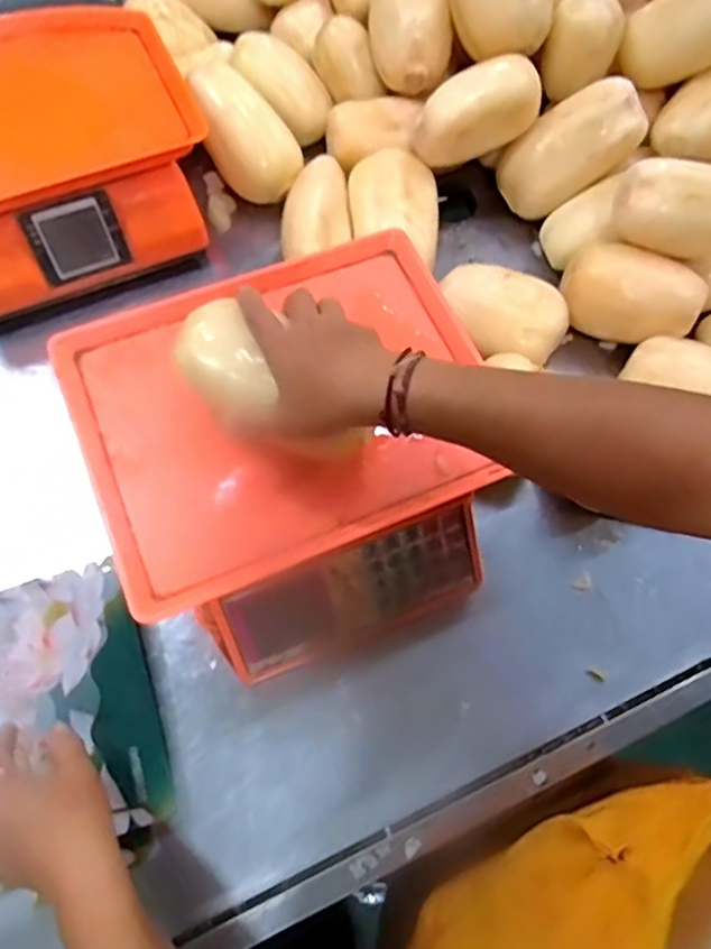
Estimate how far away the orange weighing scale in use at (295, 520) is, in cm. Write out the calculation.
Opposite edges: (88, 476), (478, 355)
Actual span ≈ 33.3 cm
Apparent span = √((478 − 88)² + (476 − 355)²) = 408 px
Focal length ≈ 670 px
Depth = focal length × actual span / apparent span = 670 × 33.3 / 408 = 54.7 cm
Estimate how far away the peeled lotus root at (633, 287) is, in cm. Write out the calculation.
Opposite edges: (560, 289), (708, 289)
Actual span ≈ 14.2 cm
Apparent span = 708 − 560 = 148 px
Depth = focal length × actual span / apparent span = 670 × 14.2 / 148 = 64.3 cm
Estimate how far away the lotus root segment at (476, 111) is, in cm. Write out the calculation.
Opposite edges: (411, 144), (540, 80)
Actual span ≈ 14.0 cm
Apparent span = √((540 − 411)² + (144 − 80)²) = 144 px
Depth = focal length × actual span / apparent span = 670 × 14.0 / 144 = 65.1 cm
